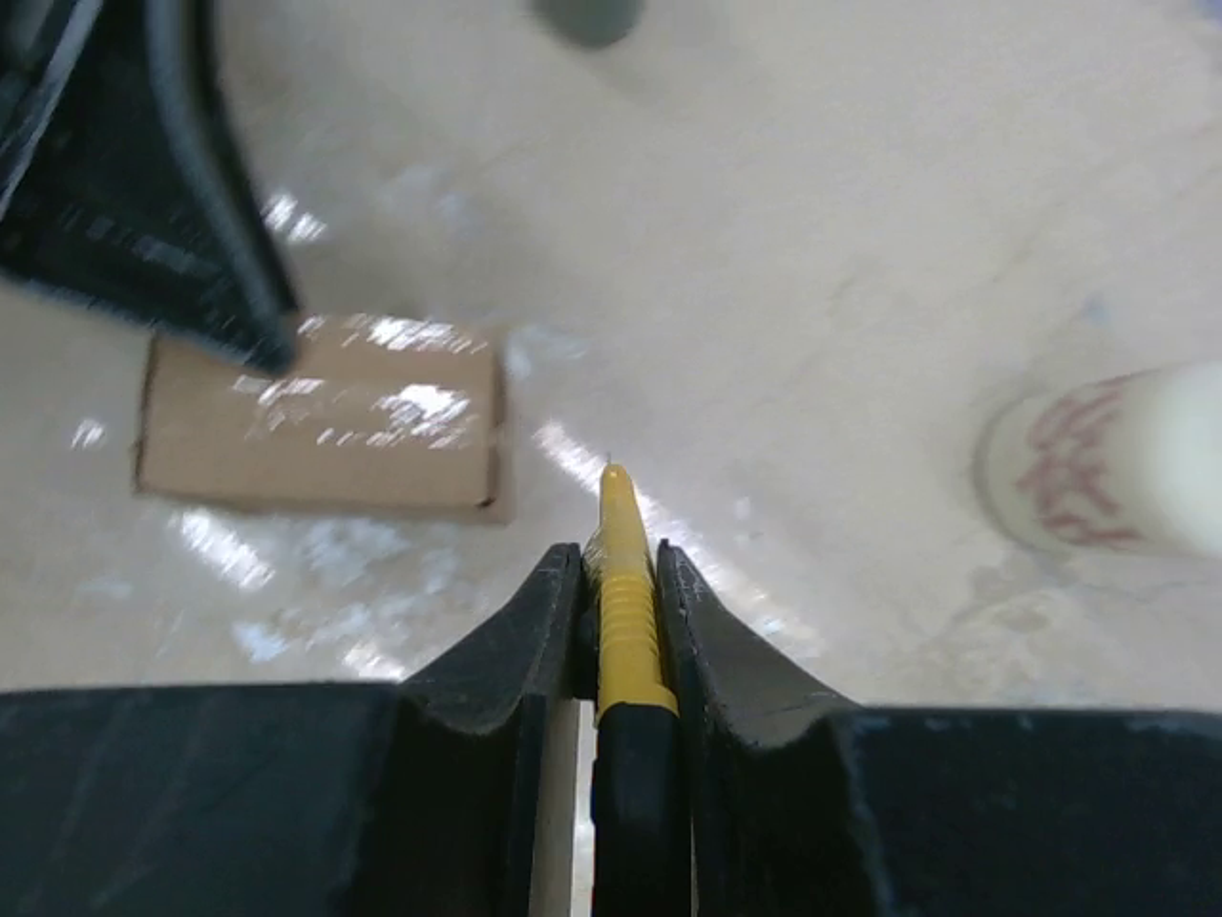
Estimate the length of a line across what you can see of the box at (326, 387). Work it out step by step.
Real span ≈ 6.4 cm
Edges: (321, 511), (330, 315)
Span in pixels = √((330 − 321)² + (511 − 315)²) = 196 px
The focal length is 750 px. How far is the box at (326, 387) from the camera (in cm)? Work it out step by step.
Distance = focal length × real span / span in pixels = 750 × 6.4 / 196 = 24.5 cm
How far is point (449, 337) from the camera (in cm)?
24.7
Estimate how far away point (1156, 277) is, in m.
0.393
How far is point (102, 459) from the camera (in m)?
0.327
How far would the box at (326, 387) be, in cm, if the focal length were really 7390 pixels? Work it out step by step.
Distance = focal length × real span / span in pixels = 7390 × 6.4 / 196 = 241.3 cm
